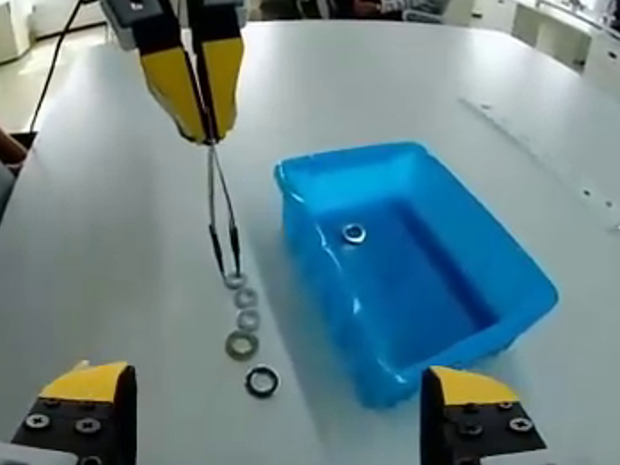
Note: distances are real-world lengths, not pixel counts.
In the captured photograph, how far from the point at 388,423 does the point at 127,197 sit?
26.2 centimetres

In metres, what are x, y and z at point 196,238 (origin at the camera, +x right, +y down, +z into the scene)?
(-0.083, 0.005, 0.266)

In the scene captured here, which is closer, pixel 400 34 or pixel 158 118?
pixel 158 118

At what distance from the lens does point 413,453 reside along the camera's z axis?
16.8cm

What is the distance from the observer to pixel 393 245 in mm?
272

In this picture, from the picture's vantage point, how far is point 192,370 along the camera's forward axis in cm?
19.3

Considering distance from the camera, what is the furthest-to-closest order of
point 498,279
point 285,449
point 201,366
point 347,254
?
point 347,254
point 498,279
point 201,366
point 285,449

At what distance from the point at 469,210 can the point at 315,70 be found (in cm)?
37.8

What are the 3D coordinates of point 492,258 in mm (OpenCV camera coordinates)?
(119, 18, 224)

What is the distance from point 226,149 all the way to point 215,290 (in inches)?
6.57

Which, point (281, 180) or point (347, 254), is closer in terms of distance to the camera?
point (281, 180)

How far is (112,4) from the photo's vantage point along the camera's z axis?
0.141 meters

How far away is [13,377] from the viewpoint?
165 mm

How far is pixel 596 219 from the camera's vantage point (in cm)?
31.8

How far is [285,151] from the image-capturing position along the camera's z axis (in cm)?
35.6

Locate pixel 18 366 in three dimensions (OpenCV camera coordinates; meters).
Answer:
(-0.178, 0.089, 0.171)

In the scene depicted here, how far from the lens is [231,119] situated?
162 millimetres

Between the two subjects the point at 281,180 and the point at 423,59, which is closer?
the point at 281,180

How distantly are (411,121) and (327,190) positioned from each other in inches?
8.15

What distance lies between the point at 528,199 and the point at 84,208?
41.5 centimetres

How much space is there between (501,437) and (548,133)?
49.5 cm

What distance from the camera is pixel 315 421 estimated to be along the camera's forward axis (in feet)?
0.588

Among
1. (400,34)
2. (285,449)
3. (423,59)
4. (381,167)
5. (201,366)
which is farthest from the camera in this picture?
(400,34)
